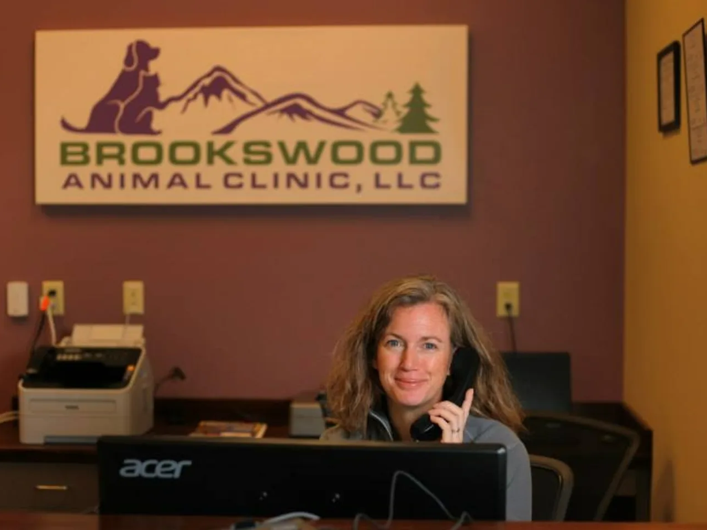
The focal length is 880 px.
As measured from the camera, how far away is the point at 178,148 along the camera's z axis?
3.09 meters

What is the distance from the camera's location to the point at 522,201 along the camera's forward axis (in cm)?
309

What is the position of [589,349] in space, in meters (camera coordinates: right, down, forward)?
(0.83, 0.30, 3.11)

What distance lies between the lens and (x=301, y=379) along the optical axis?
3189 millimetres

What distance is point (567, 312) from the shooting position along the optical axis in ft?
10.2

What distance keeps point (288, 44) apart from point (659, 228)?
1390mm

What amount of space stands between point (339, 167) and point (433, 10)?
25.2 inches

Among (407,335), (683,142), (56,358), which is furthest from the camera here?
(56,358)

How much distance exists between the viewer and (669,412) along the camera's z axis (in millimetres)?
2465

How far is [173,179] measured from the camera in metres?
3.09

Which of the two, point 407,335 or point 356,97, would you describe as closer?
point 407,335

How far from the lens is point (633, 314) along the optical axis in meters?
2.96

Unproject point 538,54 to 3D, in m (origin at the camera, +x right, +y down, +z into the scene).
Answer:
(0.64, -0.73, 3.06)

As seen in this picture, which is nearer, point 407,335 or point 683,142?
point 407,335

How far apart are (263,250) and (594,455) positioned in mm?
1440

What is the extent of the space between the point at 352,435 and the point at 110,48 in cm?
193

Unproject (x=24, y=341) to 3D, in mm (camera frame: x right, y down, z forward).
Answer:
(-1212, 282, 3213)

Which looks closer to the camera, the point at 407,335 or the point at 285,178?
the point at 407,335

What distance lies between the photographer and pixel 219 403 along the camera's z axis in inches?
125

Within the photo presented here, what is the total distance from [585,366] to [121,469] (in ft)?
7.62

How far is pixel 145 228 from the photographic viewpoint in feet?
10.4

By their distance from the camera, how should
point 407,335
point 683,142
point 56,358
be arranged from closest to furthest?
point 407,335, point 683,142, point 56,358

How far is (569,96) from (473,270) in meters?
0.69
